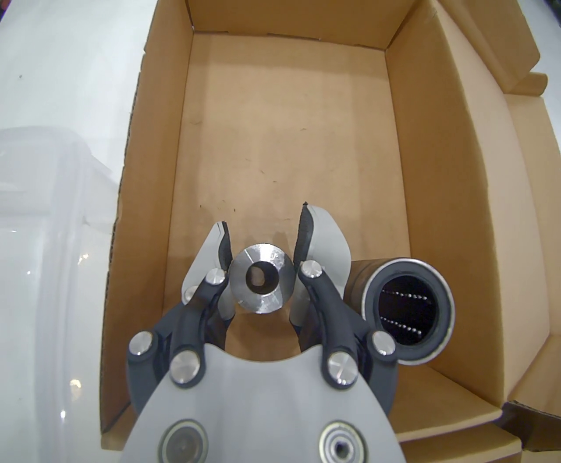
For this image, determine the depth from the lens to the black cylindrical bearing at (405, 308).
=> 11.9 centimeters.
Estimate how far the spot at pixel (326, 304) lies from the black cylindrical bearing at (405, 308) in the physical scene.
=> 7.5 centimeters.
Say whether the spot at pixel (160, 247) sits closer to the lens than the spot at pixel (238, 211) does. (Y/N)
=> Y.
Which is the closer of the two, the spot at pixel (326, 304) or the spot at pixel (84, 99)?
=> The spot at pixel (326, 304).
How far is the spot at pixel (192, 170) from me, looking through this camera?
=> 17.5 centimeters.
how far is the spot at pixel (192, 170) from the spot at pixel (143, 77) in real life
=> 7.1 centimeters.
